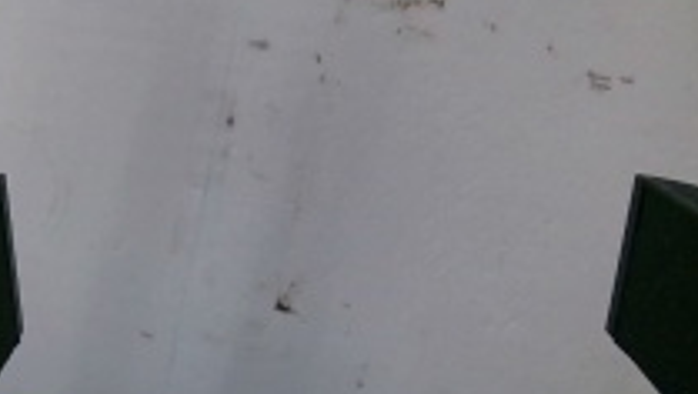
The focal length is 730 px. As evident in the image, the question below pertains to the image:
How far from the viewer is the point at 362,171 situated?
11.05 inches

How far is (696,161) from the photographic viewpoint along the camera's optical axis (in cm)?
27.8

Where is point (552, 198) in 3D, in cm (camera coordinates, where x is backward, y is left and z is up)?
(-28.0, -7.4, -0.1)

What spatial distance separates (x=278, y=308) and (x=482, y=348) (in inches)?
3.11

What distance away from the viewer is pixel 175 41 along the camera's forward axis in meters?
0.278

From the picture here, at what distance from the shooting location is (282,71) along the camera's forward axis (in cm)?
27.8

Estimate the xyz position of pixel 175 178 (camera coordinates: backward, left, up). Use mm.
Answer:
(-282, 69, 7)

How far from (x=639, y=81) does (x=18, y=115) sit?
0.782ft

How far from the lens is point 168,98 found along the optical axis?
28.0 centimetres

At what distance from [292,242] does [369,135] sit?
0.166 ft

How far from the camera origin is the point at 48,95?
280mm

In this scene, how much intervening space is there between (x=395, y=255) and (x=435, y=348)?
0.039 meters

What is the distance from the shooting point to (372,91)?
0.278 metres

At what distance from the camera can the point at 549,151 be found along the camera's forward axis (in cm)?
27.9

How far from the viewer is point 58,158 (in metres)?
0.282

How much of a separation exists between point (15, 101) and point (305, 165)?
12.2cm

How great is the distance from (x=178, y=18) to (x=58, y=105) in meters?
0.060

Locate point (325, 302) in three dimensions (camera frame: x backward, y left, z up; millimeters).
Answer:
(-285, 10, -41)
